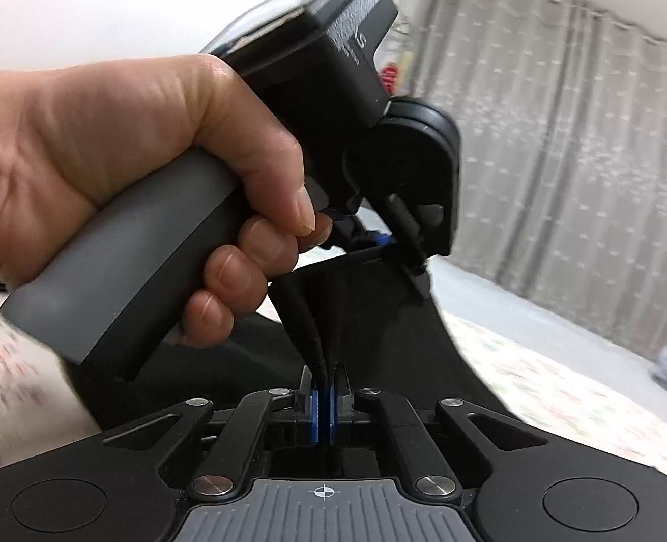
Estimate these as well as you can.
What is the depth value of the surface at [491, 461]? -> 2.4 in
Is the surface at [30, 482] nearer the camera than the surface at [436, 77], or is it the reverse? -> the surface at [30, 482]
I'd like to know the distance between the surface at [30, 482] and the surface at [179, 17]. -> 56.2 in
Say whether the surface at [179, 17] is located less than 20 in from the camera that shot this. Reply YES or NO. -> NO
